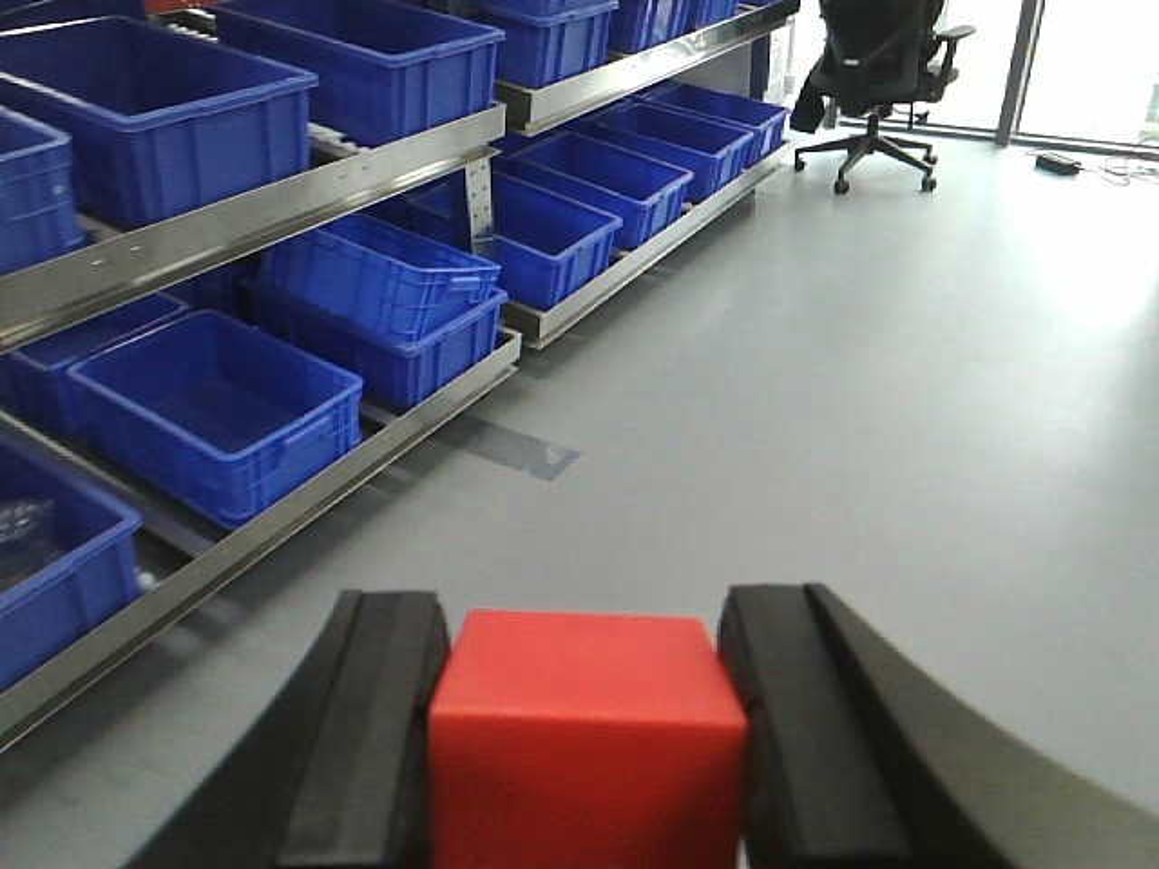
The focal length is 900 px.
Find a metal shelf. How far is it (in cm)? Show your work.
Pixel: (270, 212)
Edges: (239, 195), (259, 248)
Apparent size = √((259 − 239)² + (248 − 195)²) = 57 px
Real size ≈ 8.9 cm
Depth = focal length × real size / apparent size = 900 × 8.9 / 57 = 140.5 cm
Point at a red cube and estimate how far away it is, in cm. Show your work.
Pixel: (591, 732)
Edges: (430, 739), (745, 739)
Apparent size = 745 − 430 = 315 px
Real size ≈ 3.3 cm
Depth = focal length × real size / apparent size = 900 × 3.3 / 315 = 9.4 cm
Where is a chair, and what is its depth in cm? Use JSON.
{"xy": [879, 75], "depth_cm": 352.9}
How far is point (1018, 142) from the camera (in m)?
4.03
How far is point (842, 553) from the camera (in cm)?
174.1
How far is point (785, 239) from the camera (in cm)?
323.4
